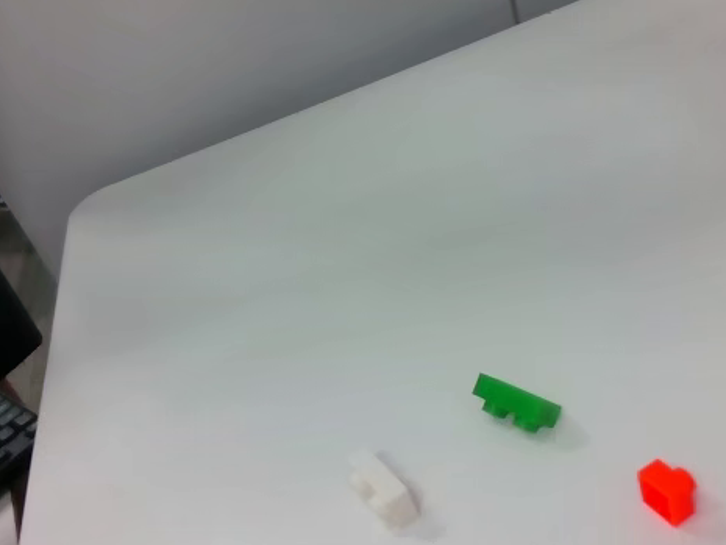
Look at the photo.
camera distance the spot at 436,121 minus the spot at 367,241: 3.1 inches
camera-nearest of the spot at 3,314 and the spot at 661,542: the spot at 661,542
the spot at 619,233 range from camera: 17.6 inches
closer to camera (the spot at 331,413 vs the spot at 462,94): the spot at 331,413
